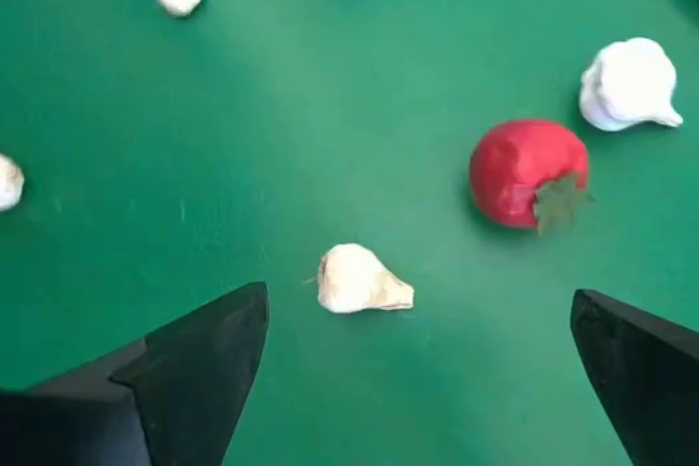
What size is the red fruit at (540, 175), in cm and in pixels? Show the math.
Physical span ≈ 6.7 cm
Edges: (470, 175), (587, 175)
Apparent span = 587 − 470 = 117 px
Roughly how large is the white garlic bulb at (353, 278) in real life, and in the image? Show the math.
Physical span ≈ 5.1 cm
Edges: (318, 278), (396, 278)
Apparent span = 396 − 318 = 78 px
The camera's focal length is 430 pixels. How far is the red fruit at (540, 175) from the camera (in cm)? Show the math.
Depth = focal length × physical span / apparent span = 430 × 6.7 / 117 = 24.6 cm
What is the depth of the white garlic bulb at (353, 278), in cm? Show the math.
Depth = focal length × physical span / apparent span = 430 × 5.1 / 78 = 28.1 cm
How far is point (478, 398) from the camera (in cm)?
27.9
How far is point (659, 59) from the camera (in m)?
0.259
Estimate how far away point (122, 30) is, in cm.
35.4
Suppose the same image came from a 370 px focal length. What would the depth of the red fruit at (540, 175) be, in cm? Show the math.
Depth = focal length × physical span / apparent span = 370 × 6.7 / 117 = 21.2 cm
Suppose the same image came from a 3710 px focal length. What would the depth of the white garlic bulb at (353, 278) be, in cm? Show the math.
Depth = focal length × physical span / apparent span = 3710 × 5.1 / 78 = 242.6 cm
